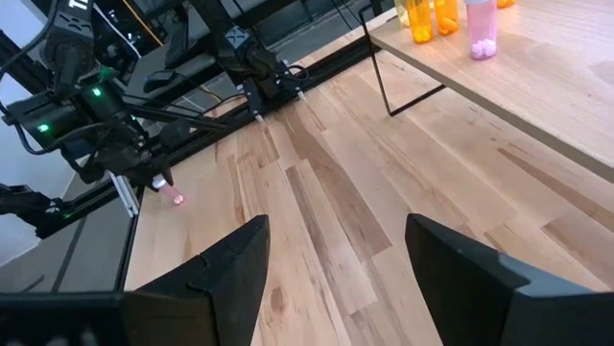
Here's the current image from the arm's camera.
Projected onto the approach axis, the distance from the fingertips to the yellow bottle at pixel (423,33) comes to 11.3 in.
Only counting the approach direction, the pink bottle at pixel (484,29) is forward of the fingertip plane by 8.3 in.
To bring the tool in line with the yellow bottle at pixel (423,33), nudge it right.
For alignment with the pink bottle at pixel (484,29), the direction of travel is right.
